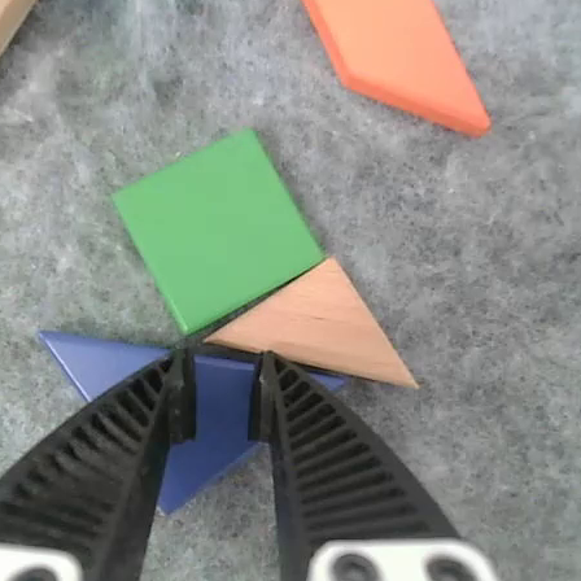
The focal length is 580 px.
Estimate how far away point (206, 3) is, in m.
0.144
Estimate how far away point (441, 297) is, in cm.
14.1
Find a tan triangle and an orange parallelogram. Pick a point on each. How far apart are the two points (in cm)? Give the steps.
Tan triangle: pixel (311, 330), depth ≈ 13.0 cm
Orange parallelogram: pixel (383, 36), depth ≈ 13.8 cm
Difference across the image ≈ 7.1 cm
Depth difference = 13.8 - 13.0 = 0.8 cm
Distance = sqrt(difference across the image^2 + depth difference^2) = sqrt(7.1^2 + 0.8^2) = 7.1 cm
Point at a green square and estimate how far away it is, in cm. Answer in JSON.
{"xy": [217, 225], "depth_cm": 13.1}
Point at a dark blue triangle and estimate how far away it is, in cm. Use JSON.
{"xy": [100, 361], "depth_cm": 12.8}
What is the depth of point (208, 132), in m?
0.142
